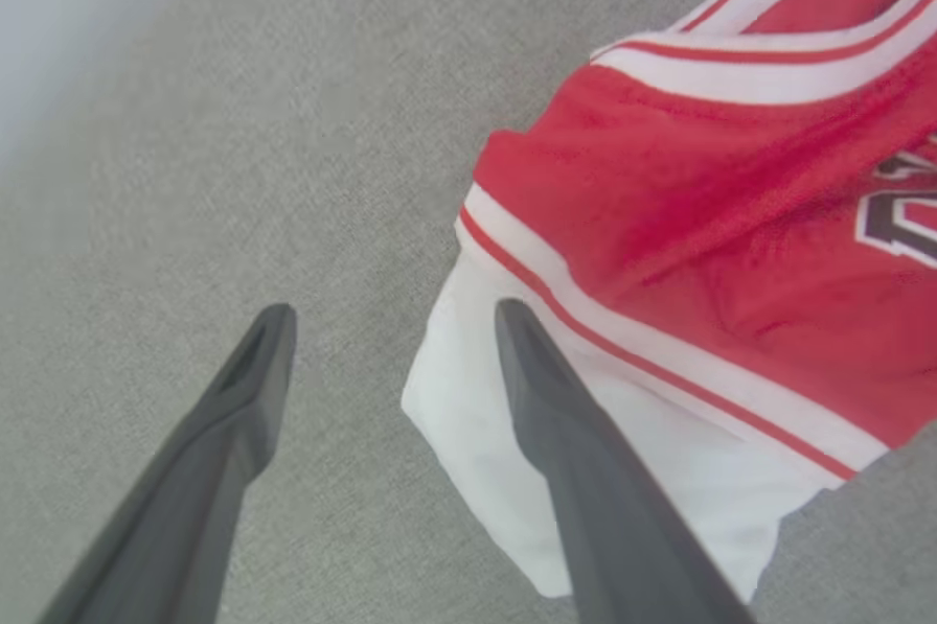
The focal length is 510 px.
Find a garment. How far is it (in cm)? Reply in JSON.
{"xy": [778, 218], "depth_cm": 15.7}
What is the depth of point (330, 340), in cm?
20.9
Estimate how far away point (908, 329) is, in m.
0.15
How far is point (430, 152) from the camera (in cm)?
20.5
